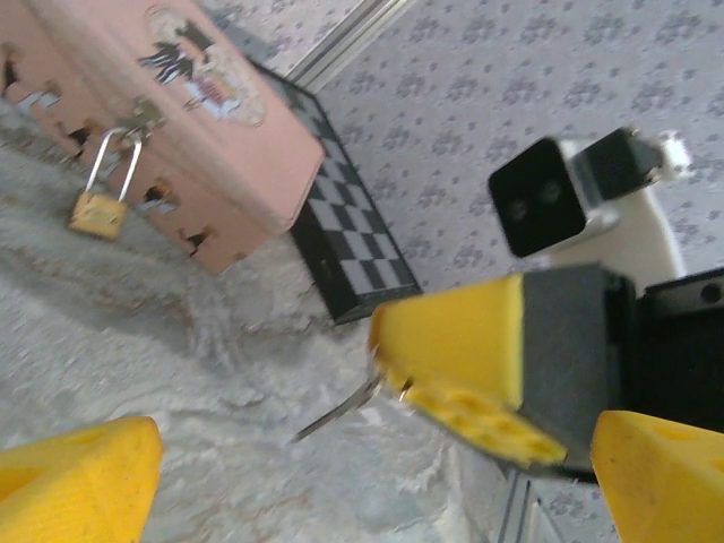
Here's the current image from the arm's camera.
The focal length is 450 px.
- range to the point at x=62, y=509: 0.066 m
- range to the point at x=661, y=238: 0.160 m
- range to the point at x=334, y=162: 0.610 m
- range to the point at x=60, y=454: 0.074 m
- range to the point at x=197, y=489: 0.266 m
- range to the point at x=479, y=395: 0.111 m
